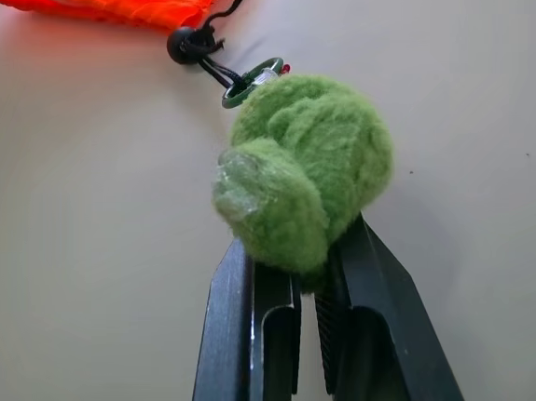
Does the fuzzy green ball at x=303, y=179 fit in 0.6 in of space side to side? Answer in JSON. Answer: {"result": false}
